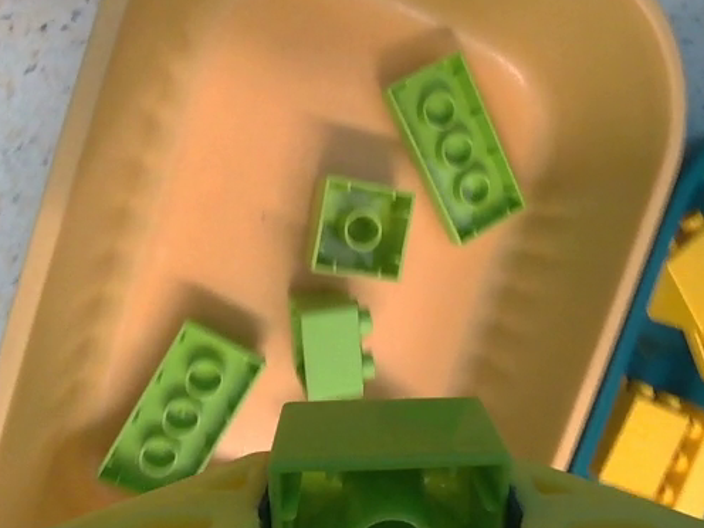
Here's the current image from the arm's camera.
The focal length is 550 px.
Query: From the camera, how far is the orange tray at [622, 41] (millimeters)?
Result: around 168 mm
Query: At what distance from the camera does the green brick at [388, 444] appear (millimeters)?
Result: around 80 mm
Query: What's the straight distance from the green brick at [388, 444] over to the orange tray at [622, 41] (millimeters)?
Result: around 151 mm
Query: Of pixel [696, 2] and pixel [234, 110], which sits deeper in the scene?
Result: pixel [696, 2]
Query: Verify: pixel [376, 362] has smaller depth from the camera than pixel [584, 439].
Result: no
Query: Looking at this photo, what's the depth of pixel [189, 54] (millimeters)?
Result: around 186 mm
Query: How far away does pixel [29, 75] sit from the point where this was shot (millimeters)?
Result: around 184 mm
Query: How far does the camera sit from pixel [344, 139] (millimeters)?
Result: around 206 mm
